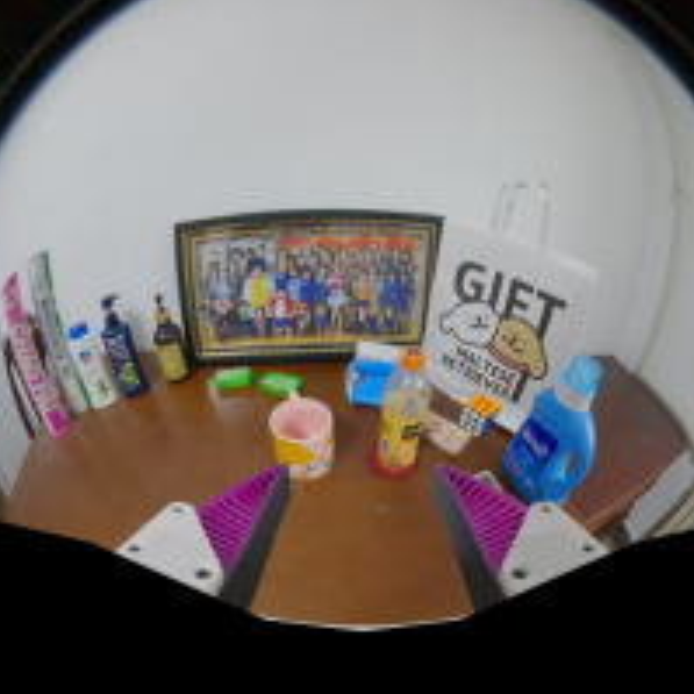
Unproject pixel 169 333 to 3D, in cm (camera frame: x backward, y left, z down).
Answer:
(-59.1, 39.5, -3.3)

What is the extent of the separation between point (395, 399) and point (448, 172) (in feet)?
2.01

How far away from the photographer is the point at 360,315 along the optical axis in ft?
2.36

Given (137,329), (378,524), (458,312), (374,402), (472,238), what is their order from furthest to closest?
(137,329) → (374,402) → (458,312) → (472,238) → (378,524)

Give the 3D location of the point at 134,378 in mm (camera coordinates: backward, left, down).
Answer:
(-569, 490, 68)

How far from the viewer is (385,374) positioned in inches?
23.41

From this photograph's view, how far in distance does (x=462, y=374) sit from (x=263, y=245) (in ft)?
1.67

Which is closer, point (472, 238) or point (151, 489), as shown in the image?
point (151, 489)

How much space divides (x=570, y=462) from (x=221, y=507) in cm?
59.1

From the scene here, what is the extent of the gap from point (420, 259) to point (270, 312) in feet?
1.22

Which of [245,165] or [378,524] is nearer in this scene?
[378,524]

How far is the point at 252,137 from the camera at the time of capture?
567 millimetres

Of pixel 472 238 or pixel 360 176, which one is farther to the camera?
pixel 360 176

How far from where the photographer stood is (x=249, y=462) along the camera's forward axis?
47.0 centimetres

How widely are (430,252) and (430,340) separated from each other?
215mm

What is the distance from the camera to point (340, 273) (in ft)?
2.23

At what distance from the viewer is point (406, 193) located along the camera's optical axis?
68.2cm

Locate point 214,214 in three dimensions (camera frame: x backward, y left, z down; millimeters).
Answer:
(-648, 329, -326)

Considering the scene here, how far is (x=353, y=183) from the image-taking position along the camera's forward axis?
65.8cm

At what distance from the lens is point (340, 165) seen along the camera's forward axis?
0.63m

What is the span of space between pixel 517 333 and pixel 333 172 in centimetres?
54.0

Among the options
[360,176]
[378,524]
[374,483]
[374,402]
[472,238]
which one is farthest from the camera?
[360,176]

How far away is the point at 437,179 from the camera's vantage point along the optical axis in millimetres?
668
